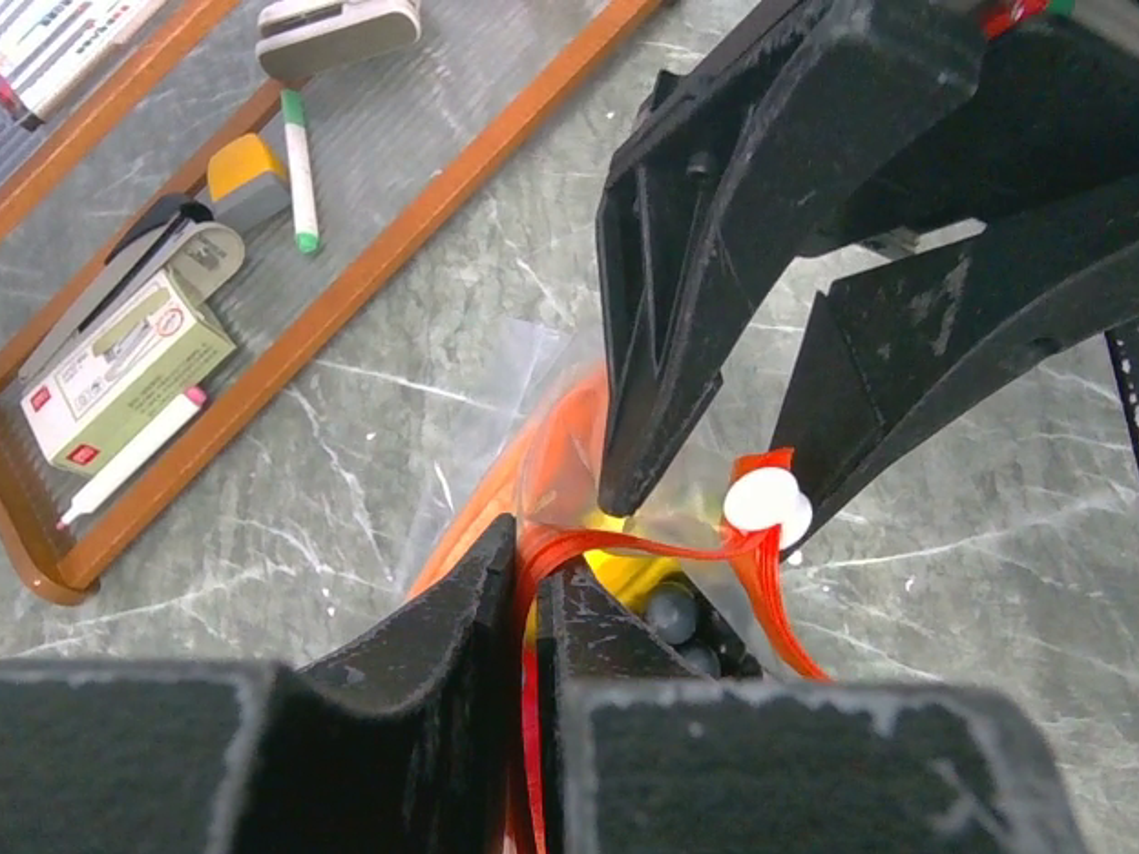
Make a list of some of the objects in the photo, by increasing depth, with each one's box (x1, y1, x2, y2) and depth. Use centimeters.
white plastic hole punch: [723, 467, 814, 549]; 16.1 cm
small cardboard box: [20, 270, 235, 474]; 42.0 cm
pink capped white marker: [58, 387, 206, 529]; 43.5 cm
yellow and gray eraser: [206, 133, 292, 234]; 46.3 cm
green capped white marker: [281, 89, 319, 254]; 47.2 cm

